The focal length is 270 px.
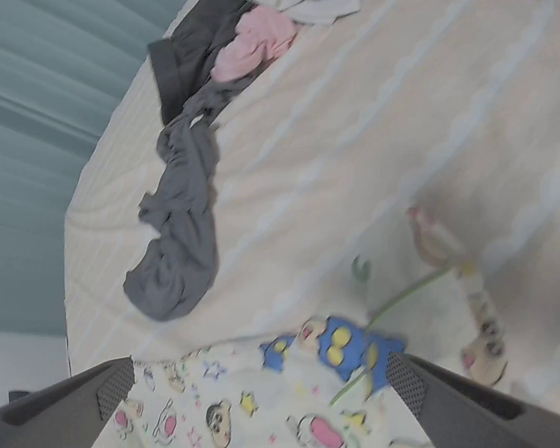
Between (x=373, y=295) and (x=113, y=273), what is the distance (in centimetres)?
47.8

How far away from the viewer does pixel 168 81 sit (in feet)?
1.044

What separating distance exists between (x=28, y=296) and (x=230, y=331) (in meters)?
1.938

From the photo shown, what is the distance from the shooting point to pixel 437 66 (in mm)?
191

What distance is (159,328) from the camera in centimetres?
32.3

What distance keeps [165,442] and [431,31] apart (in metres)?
0.532

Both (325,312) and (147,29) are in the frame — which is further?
(147,29)

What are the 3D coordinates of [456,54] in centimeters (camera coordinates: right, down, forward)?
(15.1, -14.1, 18.1)

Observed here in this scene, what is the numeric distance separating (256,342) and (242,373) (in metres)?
0.035

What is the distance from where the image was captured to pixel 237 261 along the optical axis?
10.64 inches

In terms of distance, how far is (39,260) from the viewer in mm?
1218

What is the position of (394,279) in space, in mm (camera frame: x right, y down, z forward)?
(77, 37, 173)

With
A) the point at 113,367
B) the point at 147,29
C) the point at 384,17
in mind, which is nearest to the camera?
the point at 113,367

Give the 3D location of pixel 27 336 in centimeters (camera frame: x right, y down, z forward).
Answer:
(-187.7, 84.8, 139.3)

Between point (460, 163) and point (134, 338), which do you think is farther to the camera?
point (134, 338)

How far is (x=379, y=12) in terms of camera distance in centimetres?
24.1

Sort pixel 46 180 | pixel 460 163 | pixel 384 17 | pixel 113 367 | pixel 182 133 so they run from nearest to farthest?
1. pixel 113 367
2. pixel 460 163
3. pixel 384 17
4. pixel 182 133
5. pixel 46 180

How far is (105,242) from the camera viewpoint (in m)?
0.520

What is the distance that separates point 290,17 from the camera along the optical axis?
11.86 inches

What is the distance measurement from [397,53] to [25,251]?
183.9 cm

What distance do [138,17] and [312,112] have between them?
1.145 m

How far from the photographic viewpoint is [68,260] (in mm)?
757

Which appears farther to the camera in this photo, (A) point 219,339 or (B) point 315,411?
(A) point 219,339
